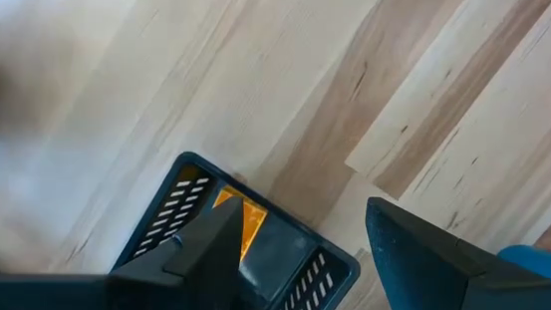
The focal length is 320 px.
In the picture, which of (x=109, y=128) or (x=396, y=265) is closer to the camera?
(x=396, y=265)

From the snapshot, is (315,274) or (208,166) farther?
(315,274)

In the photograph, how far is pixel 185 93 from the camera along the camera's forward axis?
22.4 centimetres

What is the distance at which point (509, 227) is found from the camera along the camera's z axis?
0.683ft

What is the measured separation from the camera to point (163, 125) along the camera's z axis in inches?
8.96

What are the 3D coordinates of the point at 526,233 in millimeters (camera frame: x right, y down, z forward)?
(166, 52, 207)

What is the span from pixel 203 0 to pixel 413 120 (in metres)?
0.16

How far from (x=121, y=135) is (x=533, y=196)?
28.3 centimetres

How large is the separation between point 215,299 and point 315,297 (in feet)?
0.41

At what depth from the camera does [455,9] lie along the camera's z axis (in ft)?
0.66

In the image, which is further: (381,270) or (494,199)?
(494,199)

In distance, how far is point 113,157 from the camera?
0.23 metres

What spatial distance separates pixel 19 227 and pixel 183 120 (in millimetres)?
156

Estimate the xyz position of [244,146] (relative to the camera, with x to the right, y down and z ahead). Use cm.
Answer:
(-2.1, -0.6, 22.3)

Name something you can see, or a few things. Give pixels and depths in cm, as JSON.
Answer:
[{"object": "dark slotted basket", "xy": [174, 209], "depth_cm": 20.1}]

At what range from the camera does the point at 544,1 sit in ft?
0.64

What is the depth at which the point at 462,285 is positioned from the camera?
2.35 inches

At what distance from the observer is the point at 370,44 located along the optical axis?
0.21m
